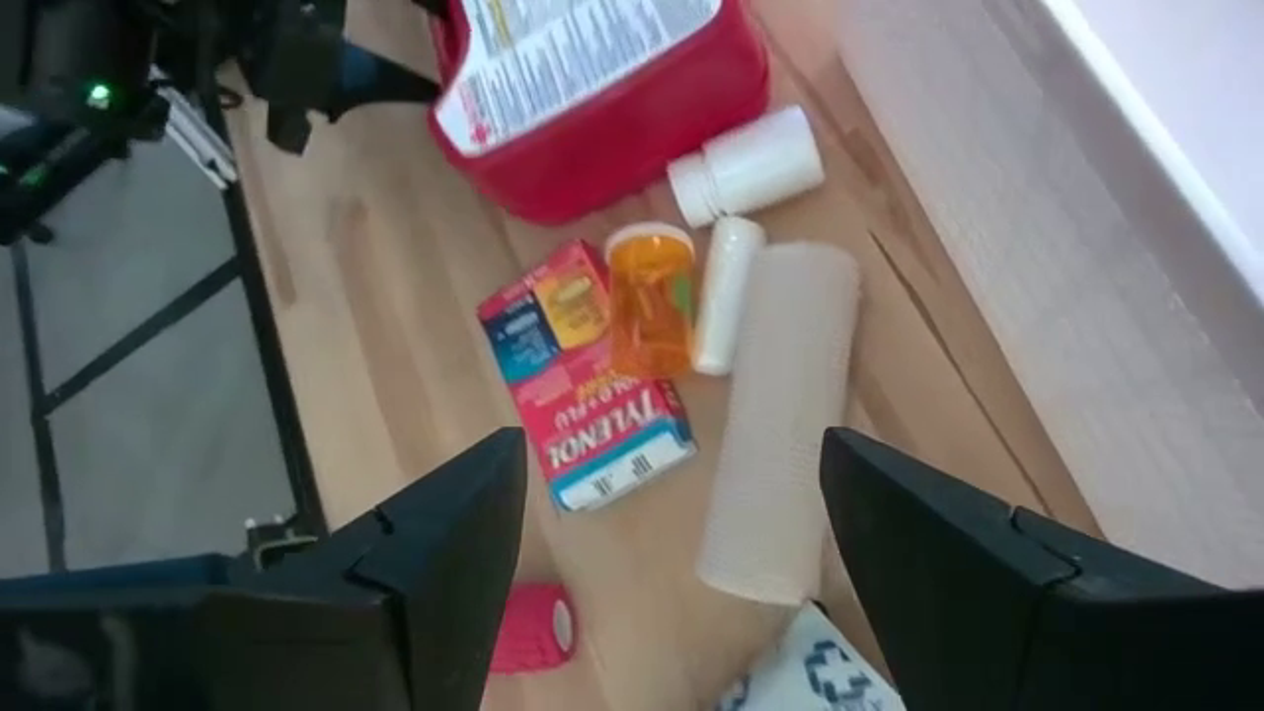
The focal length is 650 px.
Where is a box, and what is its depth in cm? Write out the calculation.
Pixel: (603, 417)
Edge pixels: (530, 276), (635, 486)
Span in the image = sqrt((635 - 530)^2 + (486 - 276)^2) = 235 px
Real span ≈ 12.7 cm
Depth = focal length * real span / span in the image = 650 * 12.7 / 235 = 35.1 cm
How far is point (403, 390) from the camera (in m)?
0.397
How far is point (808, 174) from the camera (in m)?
0.305
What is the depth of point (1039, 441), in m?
0.270
